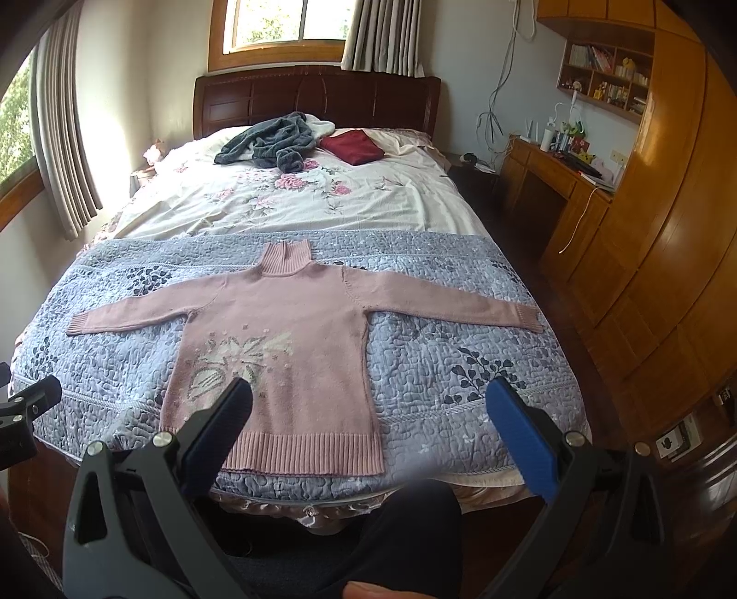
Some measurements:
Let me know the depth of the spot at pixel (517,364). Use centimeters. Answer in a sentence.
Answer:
From where the picture was taken, the spot at pixel (517,364) is about 58.7 centimeters away.
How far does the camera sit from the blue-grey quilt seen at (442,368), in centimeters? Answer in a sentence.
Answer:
In this image, the depth of the blue-grey quilt seen at (442,368) is roughly 58.0 centimeters.
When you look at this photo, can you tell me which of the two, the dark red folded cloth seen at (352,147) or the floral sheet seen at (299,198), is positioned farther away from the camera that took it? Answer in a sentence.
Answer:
As for the dark red folded cloth seen at (352,147) and the floral sheet seen at (299,198), the farther away is the dark red folded cloth.
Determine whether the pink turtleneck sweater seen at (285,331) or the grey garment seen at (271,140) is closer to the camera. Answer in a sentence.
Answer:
When the pink turtleneck sweater seen at (285,331) and the grey garment seen at (271,140) are compared by distance to the camera, the closer is the pink turtleneck sweater.
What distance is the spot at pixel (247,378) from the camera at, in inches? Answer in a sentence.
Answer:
The camera sees the spot at pixel (247,378) at a depth of 20.5 inches.
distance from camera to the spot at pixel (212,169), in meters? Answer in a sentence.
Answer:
The distance from the camera to the spot at pixel (212,169) is 1.243 meters.
